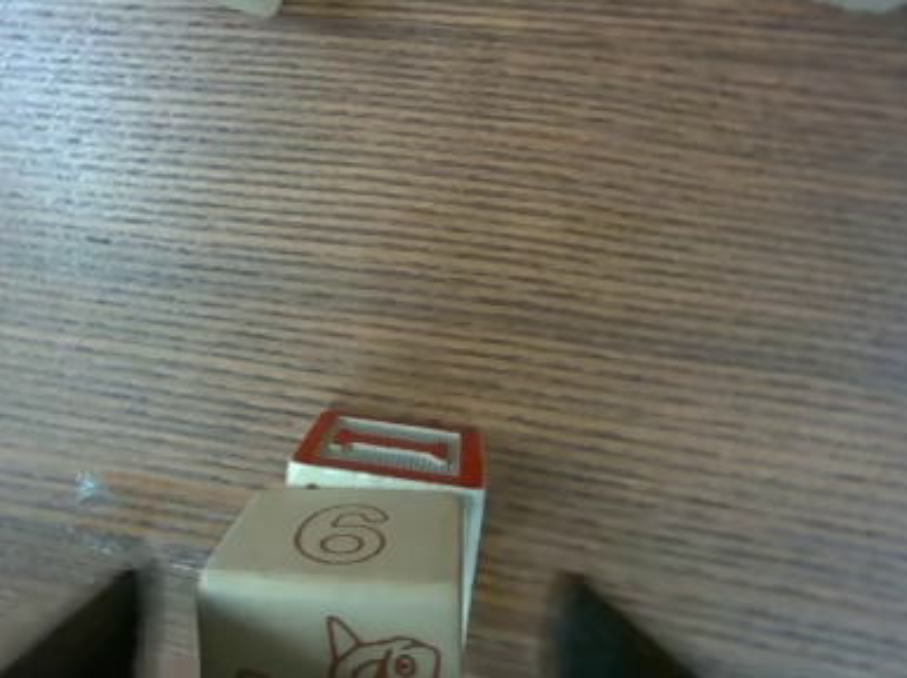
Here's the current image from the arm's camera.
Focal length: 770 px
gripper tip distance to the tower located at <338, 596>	1 cm
